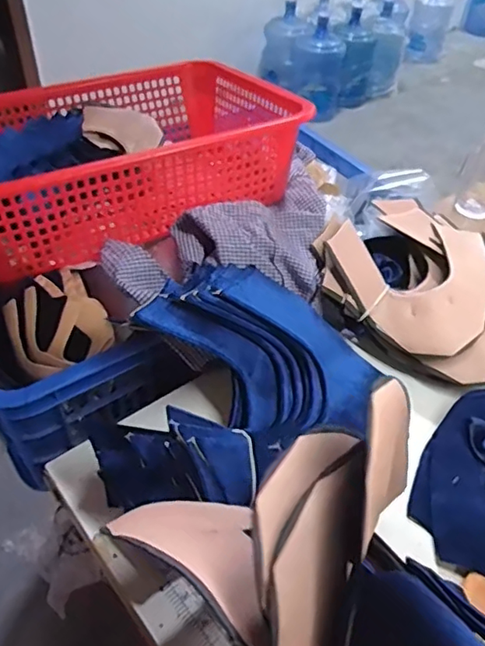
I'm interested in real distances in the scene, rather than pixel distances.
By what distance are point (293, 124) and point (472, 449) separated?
1.263ft

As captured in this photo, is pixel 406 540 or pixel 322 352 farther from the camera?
pixel 322 352

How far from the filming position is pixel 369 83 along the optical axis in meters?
2.511

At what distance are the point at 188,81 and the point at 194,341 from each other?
44.6cm

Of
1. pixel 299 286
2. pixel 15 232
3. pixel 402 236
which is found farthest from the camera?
pixel 402 236

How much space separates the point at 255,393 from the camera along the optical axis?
54.5cm

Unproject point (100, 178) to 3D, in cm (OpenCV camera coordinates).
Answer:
(-13.4, -14.0, 53.3)

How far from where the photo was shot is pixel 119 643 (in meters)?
1.067

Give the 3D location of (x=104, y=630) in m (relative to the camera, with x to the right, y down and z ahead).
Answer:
(-0.244, 0.552, 1.065)

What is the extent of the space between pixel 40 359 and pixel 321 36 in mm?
2268

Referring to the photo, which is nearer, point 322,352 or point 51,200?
point 51,200

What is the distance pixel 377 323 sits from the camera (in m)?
0.607

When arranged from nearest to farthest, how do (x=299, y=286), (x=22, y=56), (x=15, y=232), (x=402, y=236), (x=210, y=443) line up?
1. (x=210, y=443)
2. (x=15, y=232)
3. (x=299, y=286)
4. (x=402, y=236)
5. (x=22, y=56)

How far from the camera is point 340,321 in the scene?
0.669 metres

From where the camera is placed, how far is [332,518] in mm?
307

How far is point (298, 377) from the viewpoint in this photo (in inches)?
22.19

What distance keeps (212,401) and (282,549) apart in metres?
0.333

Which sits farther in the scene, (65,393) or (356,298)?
(356,298)

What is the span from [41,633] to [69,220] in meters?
0.846

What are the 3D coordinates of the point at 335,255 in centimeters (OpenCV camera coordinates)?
(10.7, -7.8, 61.4)

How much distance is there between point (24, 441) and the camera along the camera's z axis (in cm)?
57.2

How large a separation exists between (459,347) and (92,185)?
0.406m

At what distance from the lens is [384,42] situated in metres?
2.433
